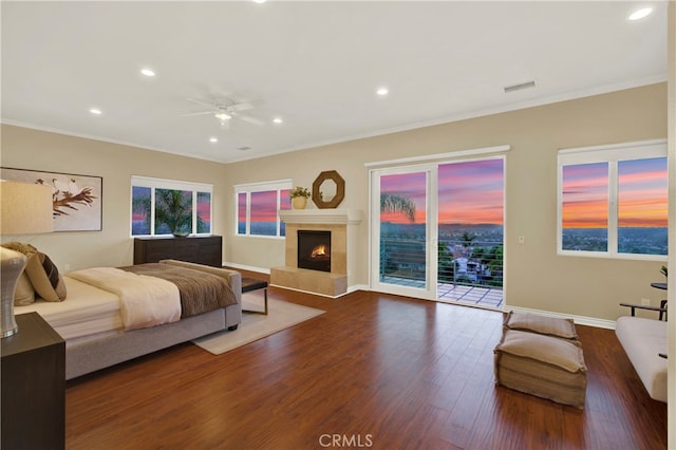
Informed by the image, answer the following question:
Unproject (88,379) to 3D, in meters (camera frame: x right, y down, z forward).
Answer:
(-1.99, 1.24, 2.41)

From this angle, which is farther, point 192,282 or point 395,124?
point 395,124

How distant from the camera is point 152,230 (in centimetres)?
675

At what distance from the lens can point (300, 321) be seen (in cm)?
381

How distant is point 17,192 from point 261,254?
6079 mm

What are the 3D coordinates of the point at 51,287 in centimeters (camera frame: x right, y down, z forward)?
(-227, 50, 239)

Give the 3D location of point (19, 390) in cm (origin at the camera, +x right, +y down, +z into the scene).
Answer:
(-127, 66, 121)

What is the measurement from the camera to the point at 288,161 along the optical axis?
6.78 metres

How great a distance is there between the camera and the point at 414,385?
239 cm

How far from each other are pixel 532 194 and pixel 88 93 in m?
5.91

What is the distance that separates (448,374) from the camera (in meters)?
2.56

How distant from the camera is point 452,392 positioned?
90.4 inches

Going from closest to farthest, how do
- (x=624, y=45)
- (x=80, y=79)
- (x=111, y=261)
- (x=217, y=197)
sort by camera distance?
(x=624, y=45) < (x=80, y=79) < (x=111, y=261) < (x=217, y=197)

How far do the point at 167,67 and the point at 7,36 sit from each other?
121 centimetres

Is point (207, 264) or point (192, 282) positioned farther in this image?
point (207, 264)

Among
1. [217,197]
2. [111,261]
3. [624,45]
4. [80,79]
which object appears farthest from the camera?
[217,197]

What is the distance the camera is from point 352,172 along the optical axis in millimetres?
5750

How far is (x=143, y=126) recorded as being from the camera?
5.18m

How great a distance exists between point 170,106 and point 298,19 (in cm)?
275

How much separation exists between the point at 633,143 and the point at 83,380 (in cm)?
589

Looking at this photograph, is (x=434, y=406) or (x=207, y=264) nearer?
(x=434, y=406)

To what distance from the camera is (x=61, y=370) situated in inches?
52.2

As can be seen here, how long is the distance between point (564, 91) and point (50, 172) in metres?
7.98
